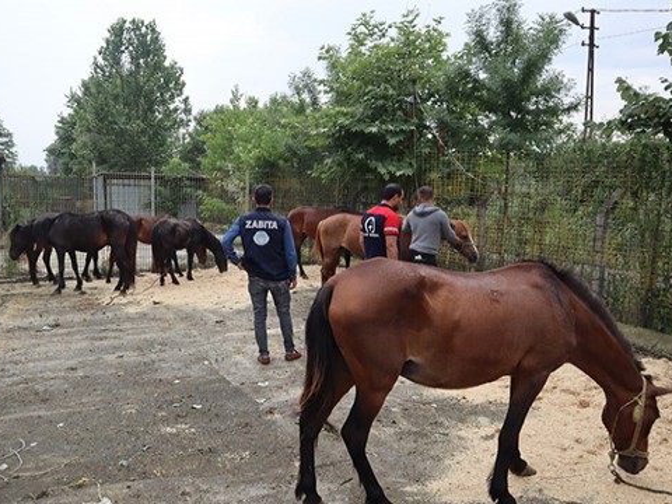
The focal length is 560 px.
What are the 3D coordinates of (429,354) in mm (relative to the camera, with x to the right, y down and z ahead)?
(531, 594, 3259)

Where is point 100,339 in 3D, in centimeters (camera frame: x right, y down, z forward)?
(-290, 108, 661)

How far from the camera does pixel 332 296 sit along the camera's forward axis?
328 centimetres

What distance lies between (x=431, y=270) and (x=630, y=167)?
447 cm

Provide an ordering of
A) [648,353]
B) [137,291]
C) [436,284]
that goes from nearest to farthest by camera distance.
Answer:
[436,284], [648,353], [137,291]

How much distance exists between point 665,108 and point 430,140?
5.20m

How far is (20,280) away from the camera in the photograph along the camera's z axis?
1029cm

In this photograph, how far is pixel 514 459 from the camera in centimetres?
362

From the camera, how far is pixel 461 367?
3.28 metres

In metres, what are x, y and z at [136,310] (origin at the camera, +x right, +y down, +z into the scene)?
(-3.04, 0.89, 8.23)

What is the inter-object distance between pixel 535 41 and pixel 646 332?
9767 millimetres

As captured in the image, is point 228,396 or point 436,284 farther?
point 228,396

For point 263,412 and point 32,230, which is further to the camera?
point 32,230

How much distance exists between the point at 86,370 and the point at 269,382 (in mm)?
1934

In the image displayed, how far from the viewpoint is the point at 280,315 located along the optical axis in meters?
5.85

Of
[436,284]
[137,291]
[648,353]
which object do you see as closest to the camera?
[436,284]

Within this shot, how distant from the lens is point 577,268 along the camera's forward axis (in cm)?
734

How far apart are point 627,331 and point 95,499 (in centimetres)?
596

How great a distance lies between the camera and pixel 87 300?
8813 millimetres

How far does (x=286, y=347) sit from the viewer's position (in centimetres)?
596

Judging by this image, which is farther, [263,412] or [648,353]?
[648,353]

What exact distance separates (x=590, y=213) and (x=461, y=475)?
180 inches

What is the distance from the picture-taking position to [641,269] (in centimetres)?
674
